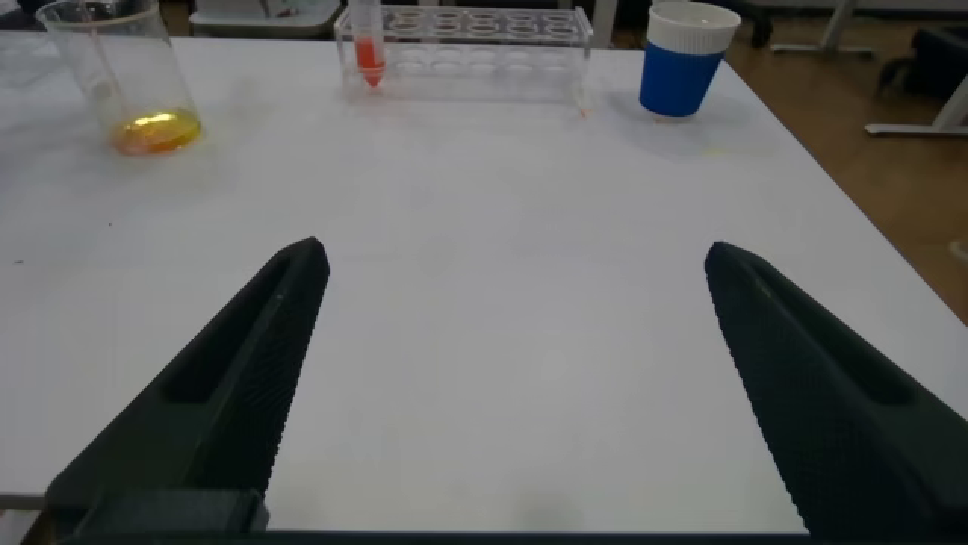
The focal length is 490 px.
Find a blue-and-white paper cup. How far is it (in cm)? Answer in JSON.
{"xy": [681, 74], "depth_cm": 44.3}
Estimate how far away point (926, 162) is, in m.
1.854
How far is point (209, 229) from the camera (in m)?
0.352
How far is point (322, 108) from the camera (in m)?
0.490
